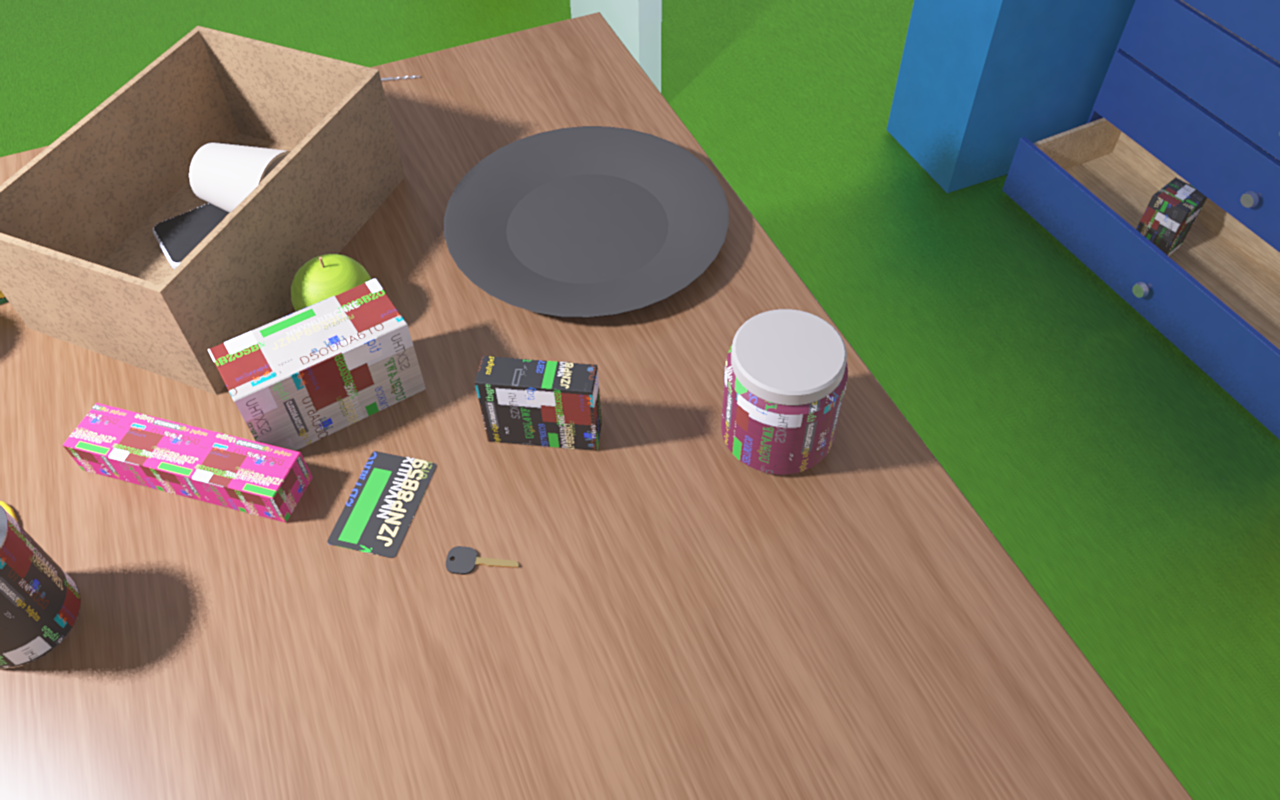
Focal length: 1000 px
what depth is the jar at (783, 391) at Answer: 691 mm
What is the distance between the camera and the card at (382, 504)? Answer: 754 mm
Find the difference in distance from the camera, the plate at (586, 221) versus point (538, 421). Answer: 183 mm
840 mm: is point (968, 206) farther than that from the camera? Answer: Yep
depth of the key at (470, 560) Answer: 721 mm
From the card at (382, 504), how far is the jar at (783, 391)? Answer: 311 mm
Need depth of point (373, 509) from the camera. Answer: 752 mm
Checking: how far is point (187, 345) from my camera right now? Answer: 777 mm
